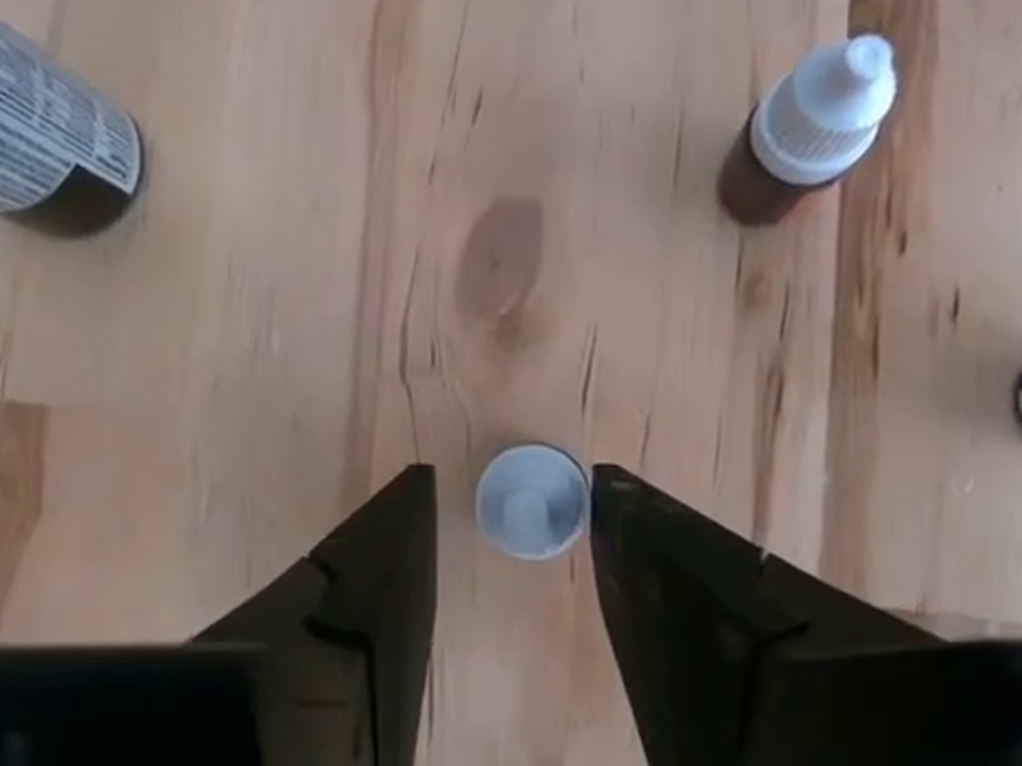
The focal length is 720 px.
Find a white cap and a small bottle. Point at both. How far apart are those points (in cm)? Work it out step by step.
White cap: pixel (532, 492), depth ≈ 10.5 cm
Small bottle: pixel (810, 125), depth ≈ 10.4 cm
Offset across the image ≈ 6.8 cm
Depth offset = 10.5 - 10.4 = 0.1 cm
Distance = √(offset across the image² + depth offset²) = √(6.8² + 0.1²) = 6.8 cm
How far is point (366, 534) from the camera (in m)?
0.080
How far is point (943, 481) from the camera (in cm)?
13.1
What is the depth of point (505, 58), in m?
0.154
